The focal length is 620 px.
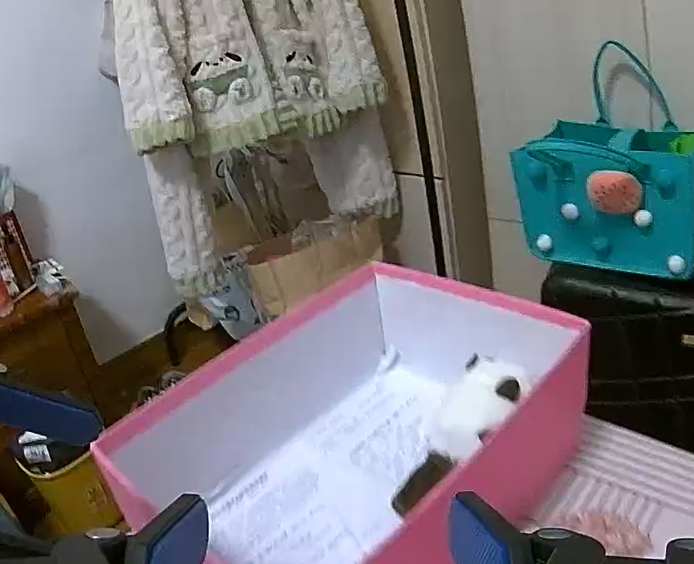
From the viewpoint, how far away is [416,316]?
51.5 centimetres

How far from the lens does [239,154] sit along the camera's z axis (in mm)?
1755

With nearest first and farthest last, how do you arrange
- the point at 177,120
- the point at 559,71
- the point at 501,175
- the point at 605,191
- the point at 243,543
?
the point at 243,543, the point at 605,191, the point at 559,71, the point at 177,120, the point at 501,175

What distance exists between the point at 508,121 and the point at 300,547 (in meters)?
0.933

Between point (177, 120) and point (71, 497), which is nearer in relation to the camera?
point (177, 120)

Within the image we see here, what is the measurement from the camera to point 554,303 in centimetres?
96.2

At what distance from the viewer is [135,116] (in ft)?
3.576

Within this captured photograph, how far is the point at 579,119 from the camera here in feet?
3.383

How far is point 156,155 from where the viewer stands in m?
1.168

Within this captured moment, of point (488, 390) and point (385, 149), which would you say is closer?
point (488, 390)

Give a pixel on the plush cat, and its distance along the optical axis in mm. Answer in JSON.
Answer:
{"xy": [481, 403], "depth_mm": 413}

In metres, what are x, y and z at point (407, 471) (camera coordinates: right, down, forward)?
(0.045, 0.138, 0.444)

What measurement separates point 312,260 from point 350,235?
10.9 cm

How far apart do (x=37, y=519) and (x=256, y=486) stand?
107.5 cm

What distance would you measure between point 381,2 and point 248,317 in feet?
2.707

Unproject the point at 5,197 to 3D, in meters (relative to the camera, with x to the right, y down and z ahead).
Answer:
(-0.843, -0.236, 1.397)

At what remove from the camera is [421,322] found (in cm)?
51.5

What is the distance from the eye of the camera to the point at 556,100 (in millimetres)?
1041

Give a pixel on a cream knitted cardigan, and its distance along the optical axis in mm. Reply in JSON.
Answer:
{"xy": [242, 27], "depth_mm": 1133}
